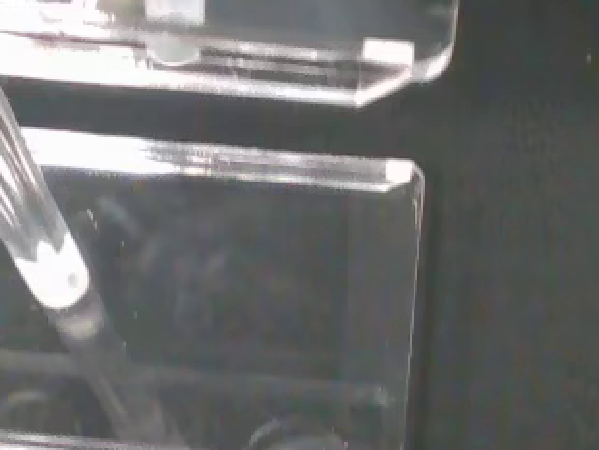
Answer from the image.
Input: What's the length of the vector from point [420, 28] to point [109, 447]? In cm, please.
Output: 19.2 cm
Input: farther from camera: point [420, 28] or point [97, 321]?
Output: point [97, 321]
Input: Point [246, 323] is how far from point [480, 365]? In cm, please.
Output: 6.6 cm
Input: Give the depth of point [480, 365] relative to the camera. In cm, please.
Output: 32.3 cm
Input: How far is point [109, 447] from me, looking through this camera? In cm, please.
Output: 31.7 cm
